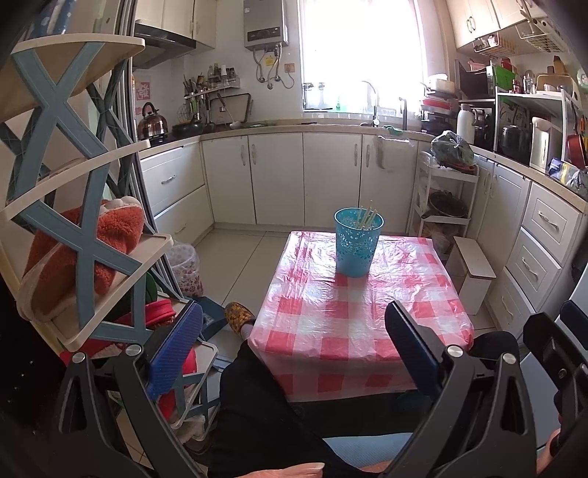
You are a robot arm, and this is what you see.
Check which of point (204, 159) and point (450, 194) is farther from the camera.
Answer: point (204, 159)
depth of point (208, 151)
Answer: 4.8 ft
Point (377, 204) is it farther from camera than point (128, 116)? Write 1 for yes and 0 for no.
Answer: 1
